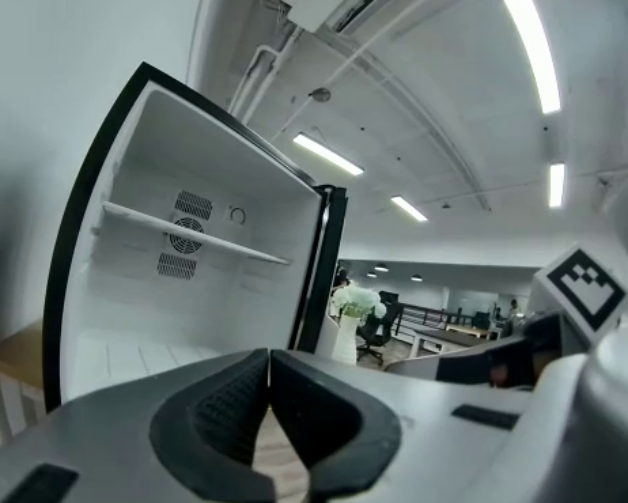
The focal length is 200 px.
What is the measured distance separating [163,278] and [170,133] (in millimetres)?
298

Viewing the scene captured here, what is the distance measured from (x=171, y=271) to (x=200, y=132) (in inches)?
11.90

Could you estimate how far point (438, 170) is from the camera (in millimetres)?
3908

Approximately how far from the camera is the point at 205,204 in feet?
1.441

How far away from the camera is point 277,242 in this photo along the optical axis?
48.2 cm

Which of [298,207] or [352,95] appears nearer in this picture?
[298,207]

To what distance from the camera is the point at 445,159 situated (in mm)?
3537

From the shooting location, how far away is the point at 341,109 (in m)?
2.936

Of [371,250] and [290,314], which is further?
[371,250]

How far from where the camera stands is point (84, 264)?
14.1 cm

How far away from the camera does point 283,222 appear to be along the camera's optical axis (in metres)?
0.486

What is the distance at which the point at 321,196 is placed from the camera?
1.487ft

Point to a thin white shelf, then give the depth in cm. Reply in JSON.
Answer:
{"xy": [185, 233], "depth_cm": 25.6}

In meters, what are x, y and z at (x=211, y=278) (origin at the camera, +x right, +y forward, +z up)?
(-0.254, 0.467, -0.068)

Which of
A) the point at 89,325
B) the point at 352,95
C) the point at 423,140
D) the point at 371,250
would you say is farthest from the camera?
the point at 371,250

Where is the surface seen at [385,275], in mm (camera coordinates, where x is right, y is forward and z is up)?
(2007, 5776, -661)

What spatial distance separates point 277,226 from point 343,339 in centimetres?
40.6

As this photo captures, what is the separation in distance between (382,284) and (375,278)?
26.8 centimetres
